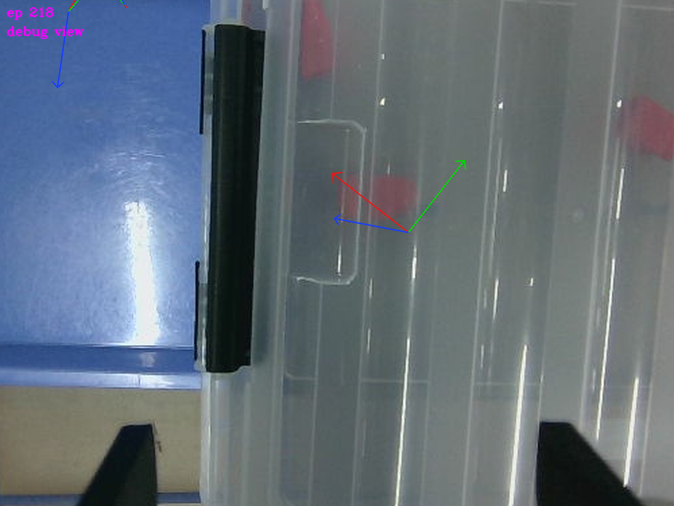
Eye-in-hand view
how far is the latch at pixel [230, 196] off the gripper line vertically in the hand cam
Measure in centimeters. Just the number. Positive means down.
-4.5

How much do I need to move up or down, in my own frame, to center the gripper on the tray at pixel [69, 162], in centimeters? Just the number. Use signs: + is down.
-5.6

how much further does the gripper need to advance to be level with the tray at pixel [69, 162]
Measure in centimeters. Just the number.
33.2

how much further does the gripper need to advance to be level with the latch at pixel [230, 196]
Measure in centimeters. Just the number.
16.2

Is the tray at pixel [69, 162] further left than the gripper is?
yes

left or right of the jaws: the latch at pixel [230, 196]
left

